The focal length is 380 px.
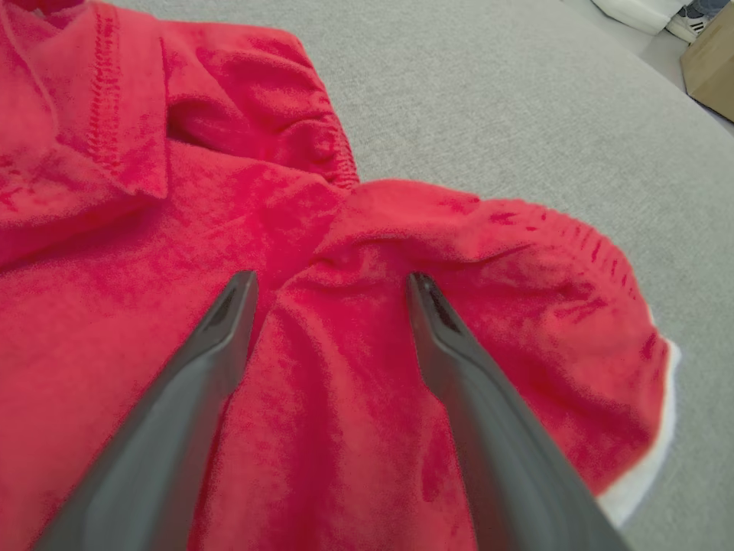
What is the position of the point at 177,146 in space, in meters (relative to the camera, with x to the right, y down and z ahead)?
(-0.055, -0.038, 0.102)

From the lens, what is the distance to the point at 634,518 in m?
0.143

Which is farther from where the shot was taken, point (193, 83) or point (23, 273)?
point (193, 83)

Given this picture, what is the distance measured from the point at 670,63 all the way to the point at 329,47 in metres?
1.977

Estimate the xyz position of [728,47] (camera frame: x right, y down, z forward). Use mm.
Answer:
(1233, -778, 1316)

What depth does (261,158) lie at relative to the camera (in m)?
0.123

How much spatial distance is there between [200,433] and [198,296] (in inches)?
1.40

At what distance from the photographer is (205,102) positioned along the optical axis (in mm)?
105

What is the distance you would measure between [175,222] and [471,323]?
87mm

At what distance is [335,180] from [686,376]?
0.185 metres

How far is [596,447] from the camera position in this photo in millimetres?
102

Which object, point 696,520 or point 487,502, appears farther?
point 696,520

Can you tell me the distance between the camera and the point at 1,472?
0.060 m

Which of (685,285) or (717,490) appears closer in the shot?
(717,490)

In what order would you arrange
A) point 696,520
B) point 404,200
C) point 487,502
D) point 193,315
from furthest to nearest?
point 696,520 > point 404,200 > point 193,315 > point 487,502

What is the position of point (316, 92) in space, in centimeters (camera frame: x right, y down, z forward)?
(-1.8, -6.5, 12.8)

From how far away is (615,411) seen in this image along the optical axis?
9.9 centimetres

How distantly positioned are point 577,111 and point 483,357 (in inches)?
10.11

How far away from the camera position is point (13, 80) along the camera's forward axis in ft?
0.223

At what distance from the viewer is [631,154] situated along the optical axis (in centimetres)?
26.2

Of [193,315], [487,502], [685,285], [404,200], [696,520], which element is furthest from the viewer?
[685,285]

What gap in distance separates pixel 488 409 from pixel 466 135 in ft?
0.558

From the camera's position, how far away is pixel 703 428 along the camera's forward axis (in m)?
0.178
